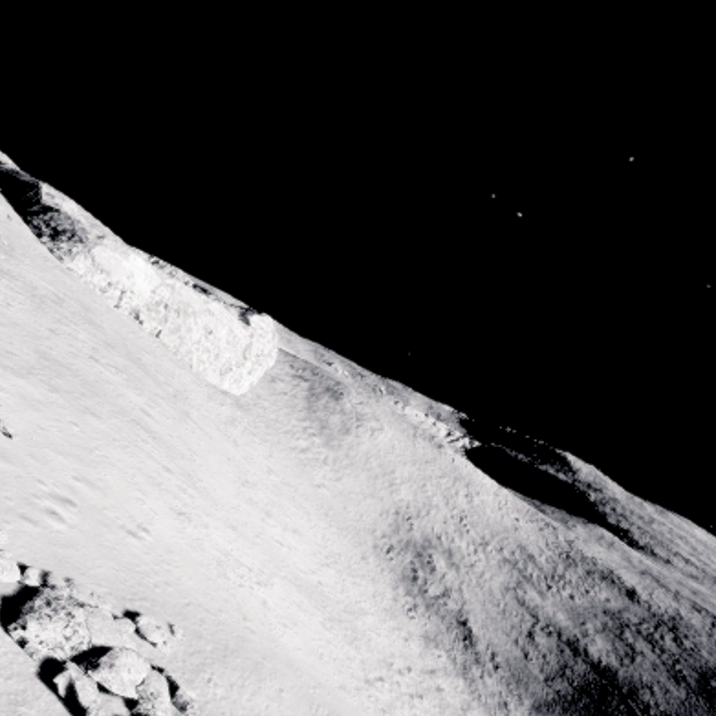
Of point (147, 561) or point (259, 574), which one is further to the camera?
point (259, 574)

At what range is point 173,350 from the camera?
49.8 metres

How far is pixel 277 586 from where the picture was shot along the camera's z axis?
85.5ft

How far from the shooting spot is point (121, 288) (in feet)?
150

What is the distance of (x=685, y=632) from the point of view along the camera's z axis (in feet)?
214

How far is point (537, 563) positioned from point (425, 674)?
39.7 m

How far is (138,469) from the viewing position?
2270 cm

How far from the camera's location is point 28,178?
4764 cm

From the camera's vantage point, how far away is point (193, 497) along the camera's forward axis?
25.3 metres

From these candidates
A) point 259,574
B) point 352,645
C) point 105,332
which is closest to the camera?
point 259,574

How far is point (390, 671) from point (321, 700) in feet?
39.2

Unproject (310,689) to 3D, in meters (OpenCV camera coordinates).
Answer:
(-1.66, 11.84, 19.67)

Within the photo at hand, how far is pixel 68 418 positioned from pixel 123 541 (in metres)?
5.73

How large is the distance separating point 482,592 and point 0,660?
50841 millimetres

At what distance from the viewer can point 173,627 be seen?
15.6 metres

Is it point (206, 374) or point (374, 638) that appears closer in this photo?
point (374, 638)

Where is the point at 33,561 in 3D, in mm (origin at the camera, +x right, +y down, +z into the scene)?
(-6971, 4592, 13425)

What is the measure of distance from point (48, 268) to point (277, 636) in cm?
2707

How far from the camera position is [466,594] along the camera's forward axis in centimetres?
5204

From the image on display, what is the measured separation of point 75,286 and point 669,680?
197 feet

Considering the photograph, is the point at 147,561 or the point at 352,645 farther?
the point at 352,645

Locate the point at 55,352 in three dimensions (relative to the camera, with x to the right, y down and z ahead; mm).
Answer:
(-11867, 143, 25864)

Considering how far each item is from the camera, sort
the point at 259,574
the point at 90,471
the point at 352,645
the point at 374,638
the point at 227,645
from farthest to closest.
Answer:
the point at 374,638 > the point at 352,645 > the point at 259,574 > the point at 90,471 > the point at 227,645
